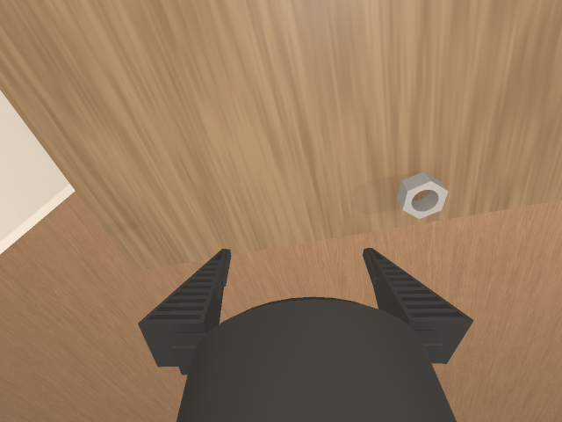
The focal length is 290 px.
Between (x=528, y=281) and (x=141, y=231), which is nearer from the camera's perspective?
(x=141, y=231)

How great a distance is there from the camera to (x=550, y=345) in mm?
1717

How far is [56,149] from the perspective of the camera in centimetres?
19.6

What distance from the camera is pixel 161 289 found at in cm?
154.8

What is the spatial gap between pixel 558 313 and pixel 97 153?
216.0cm

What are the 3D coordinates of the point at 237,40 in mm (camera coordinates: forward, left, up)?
(156, 23, 90)

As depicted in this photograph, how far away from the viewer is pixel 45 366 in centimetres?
205.1

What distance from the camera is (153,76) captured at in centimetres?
16.8

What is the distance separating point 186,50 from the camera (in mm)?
160

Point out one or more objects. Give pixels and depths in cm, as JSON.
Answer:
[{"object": "nut", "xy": [425, 203], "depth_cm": 20.3}]

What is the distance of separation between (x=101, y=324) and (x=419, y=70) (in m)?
2.093

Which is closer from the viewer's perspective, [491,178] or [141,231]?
[491,178]

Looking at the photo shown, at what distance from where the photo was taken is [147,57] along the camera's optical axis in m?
0.162

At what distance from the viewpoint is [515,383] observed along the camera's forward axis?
1.974 m

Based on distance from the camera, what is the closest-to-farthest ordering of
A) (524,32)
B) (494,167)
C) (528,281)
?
(524,32)
(494,167)
(528,281)

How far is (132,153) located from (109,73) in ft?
0.160

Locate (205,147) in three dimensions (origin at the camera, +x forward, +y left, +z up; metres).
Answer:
(0.191, 0.049, 0.041)

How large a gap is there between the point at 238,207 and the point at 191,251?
0.061m
